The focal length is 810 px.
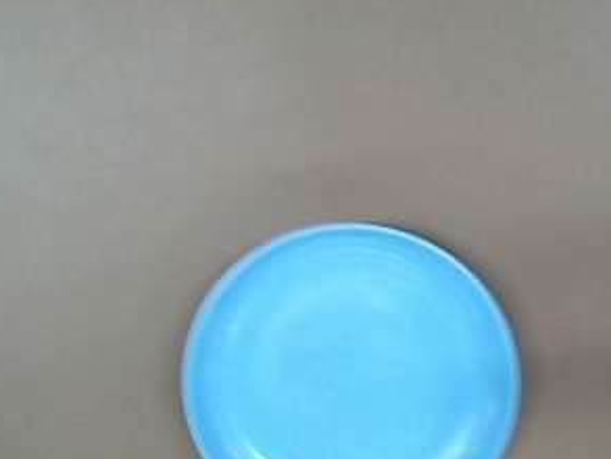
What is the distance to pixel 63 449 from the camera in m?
0.522

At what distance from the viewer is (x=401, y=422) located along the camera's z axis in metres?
0.491

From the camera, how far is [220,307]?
1.624 feet

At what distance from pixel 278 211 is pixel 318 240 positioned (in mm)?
29

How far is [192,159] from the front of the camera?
49.6 centimetres

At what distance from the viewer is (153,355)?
1.673 ft

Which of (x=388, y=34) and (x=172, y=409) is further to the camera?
(x=172, y=409)

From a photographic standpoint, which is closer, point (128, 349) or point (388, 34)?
point (388, 34)

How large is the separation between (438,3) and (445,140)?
0.255ft

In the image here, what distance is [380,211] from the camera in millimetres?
487

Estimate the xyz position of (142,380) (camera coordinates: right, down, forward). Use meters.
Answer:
(-0.100, 0.095, 0.512)

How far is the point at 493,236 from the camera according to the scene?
1.578 feet

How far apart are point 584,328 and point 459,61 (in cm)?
17.8

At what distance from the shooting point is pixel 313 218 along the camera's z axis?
49.2 centimetres

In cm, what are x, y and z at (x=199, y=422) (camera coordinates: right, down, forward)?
(-6.4, 11.8, 49.4)

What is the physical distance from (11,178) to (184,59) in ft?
0.412

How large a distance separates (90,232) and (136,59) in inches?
4.15

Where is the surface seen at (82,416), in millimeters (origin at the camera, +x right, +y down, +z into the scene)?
(-139, 118, 519)

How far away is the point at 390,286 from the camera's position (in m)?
0.486

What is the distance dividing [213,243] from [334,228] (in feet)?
0.245
